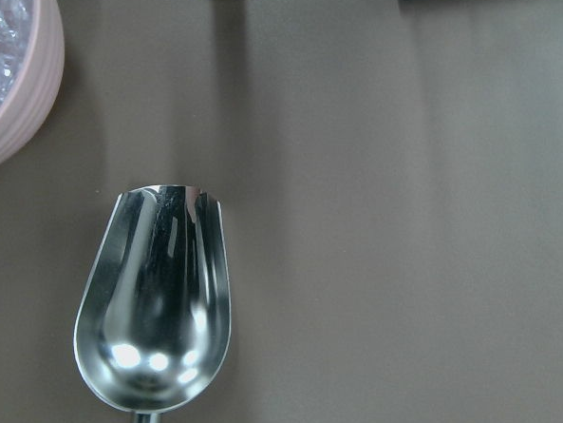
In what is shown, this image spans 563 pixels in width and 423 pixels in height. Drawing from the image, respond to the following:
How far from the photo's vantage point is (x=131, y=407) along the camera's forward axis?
0.263m

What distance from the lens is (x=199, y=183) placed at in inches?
12.49

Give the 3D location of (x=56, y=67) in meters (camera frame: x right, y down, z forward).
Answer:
(-0.136, -0.087, 0.265)

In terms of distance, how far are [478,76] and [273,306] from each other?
0.733 ft

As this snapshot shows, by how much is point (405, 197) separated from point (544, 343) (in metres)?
0.141

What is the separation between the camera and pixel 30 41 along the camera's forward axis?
226 mm

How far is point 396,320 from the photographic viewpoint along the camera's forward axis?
310 millimetres

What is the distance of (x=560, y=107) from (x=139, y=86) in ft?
1.012

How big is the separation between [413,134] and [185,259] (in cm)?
18.4

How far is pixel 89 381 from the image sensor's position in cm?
26.5

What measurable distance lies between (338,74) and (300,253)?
0.438 ft

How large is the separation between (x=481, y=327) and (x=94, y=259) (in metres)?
0.279

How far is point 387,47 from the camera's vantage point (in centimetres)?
32.4

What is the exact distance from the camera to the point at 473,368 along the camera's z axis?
0.308 m

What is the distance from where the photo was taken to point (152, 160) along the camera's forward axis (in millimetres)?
318

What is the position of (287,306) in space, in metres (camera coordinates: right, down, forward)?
(0.004, 0.067, 0.311)

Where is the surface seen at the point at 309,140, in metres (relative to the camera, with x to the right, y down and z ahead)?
(0.020, -0.052, 0.319)

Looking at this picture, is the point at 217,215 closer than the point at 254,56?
Yes

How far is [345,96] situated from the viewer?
321mm
